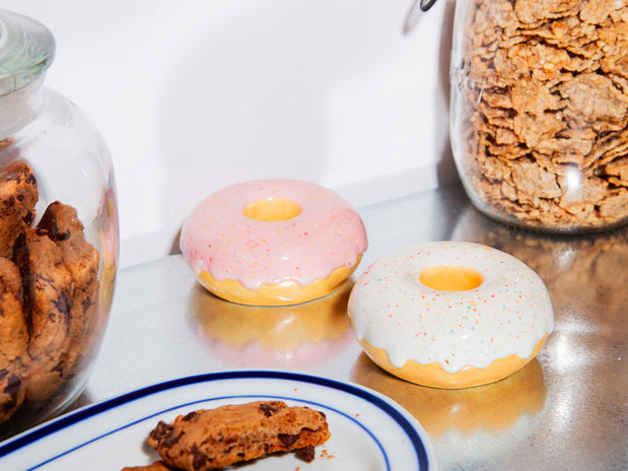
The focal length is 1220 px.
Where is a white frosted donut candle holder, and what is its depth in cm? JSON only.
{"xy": [449, 315], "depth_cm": 55.7}
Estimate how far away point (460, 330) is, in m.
0.55
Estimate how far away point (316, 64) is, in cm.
69.2
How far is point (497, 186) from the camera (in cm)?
68.6
